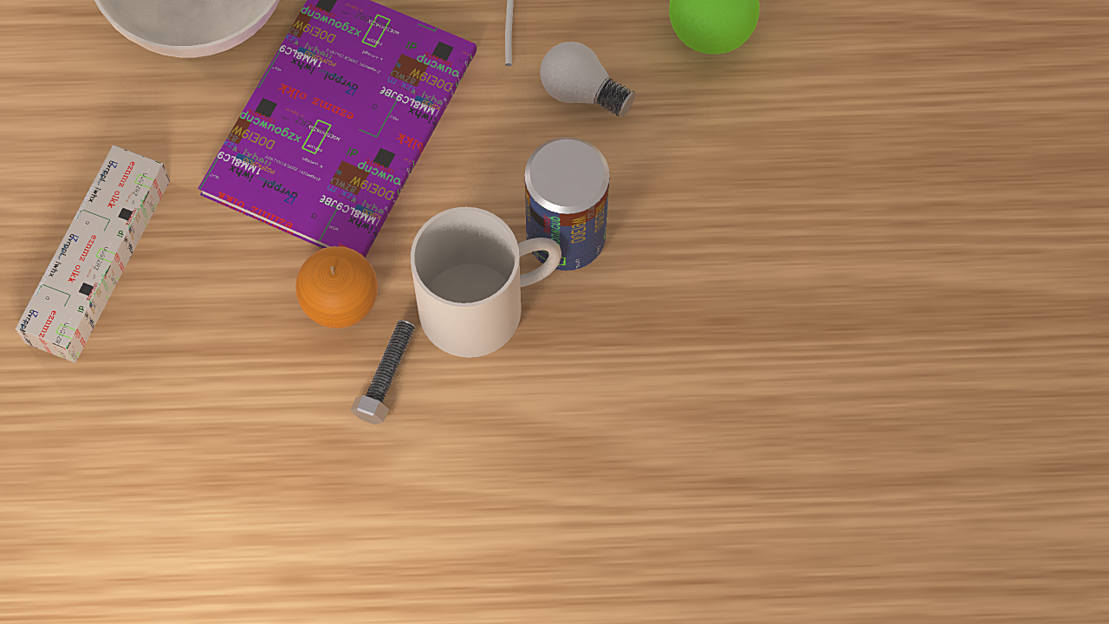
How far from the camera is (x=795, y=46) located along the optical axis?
180.3 centimetres

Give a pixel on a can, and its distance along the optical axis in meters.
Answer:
[567, 200], 1.614 meters

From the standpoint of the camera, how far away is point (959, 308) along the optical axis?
1.713 metres

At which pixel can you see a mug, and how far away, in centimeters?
(472, 272), 171.9 centimeters

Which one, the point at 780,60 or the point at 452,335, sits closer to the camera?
the point at 452,335

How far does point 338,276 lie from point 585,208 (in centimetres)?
20.6

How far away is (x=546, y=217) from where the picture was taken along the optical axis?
163.2cm

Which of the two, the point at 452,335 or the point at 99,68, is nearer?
the point at 452,335

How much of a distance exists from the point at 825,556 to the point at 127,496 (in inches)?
21.71

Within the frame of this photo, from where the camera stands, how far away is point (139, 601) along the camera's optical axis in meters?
1.621

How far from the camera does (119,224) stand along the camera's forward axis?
170.1 centimetres

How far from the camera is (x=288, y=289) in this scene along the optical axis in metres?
1.718

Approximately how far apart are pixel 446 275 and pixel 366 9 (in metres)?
0.256

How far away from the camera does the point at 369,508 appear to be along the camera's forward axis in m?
1.649

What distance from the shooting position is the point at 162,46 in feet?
5.665

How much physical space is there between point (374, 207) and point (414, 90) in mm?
113

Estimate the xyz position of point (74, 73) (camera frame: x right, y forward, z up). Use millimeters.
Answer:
(-411, 1792, 205)

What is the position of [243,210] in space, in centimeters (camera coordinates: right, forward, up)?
(-26.0, 174.1, 8.5)
